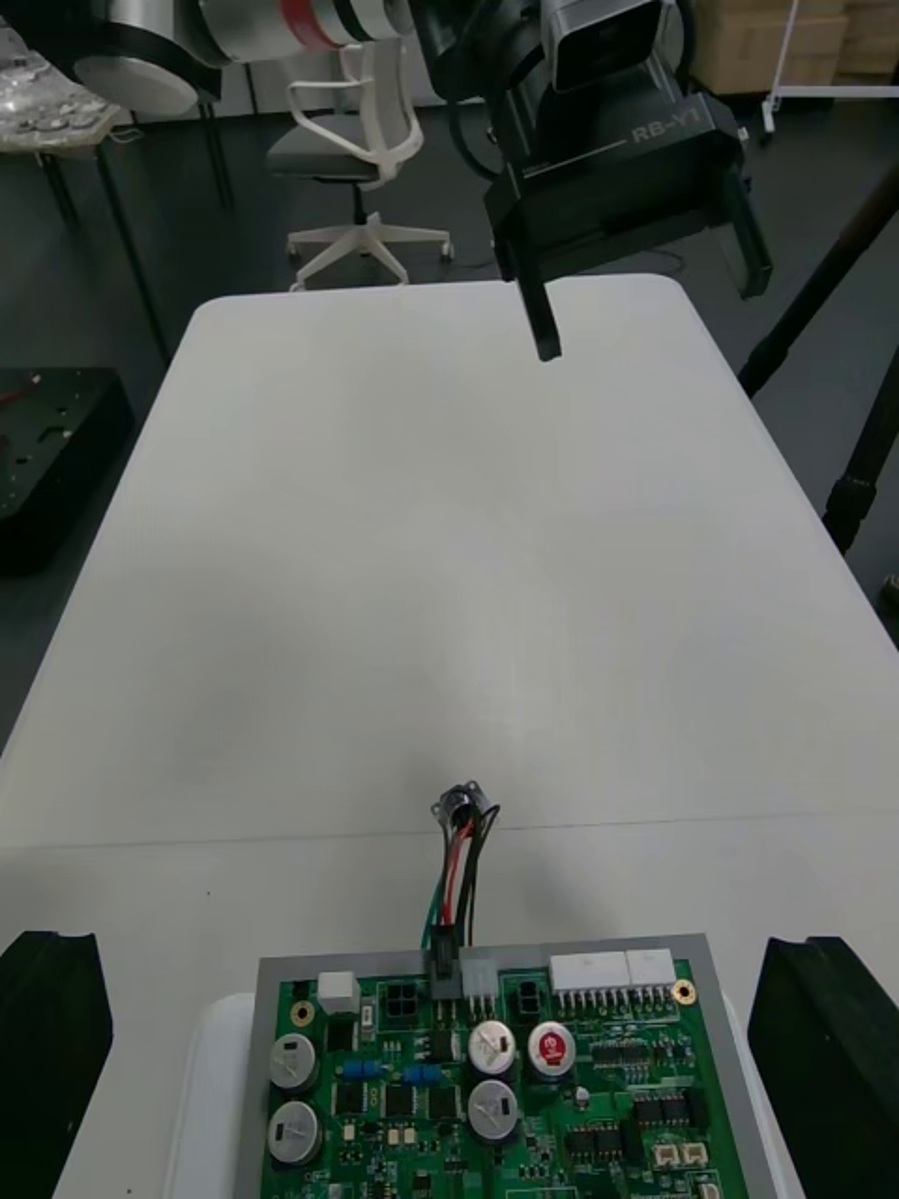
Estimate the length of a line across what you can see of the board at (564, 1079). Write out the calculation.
Physical span ~ 15.6 cm
Edges: (311, 1079), (718, 1079)
Apparent span = 718 - 311 = 407 px
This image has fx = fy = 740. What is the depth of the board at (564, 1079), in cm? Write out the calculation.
Depth = focal length * physical span / apparent span = 740 * 15.6 / 407 = 28.4 cm
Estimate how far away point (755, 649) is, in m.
0.610
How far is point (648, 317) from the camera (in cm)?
102.5
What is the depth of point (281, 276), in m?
2.917
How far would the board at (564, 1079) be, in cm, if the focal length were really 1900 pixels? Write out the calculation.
Depth = focal length * physical span / apparent span = 1900 * 15.6 / 407 = 72.8 cm
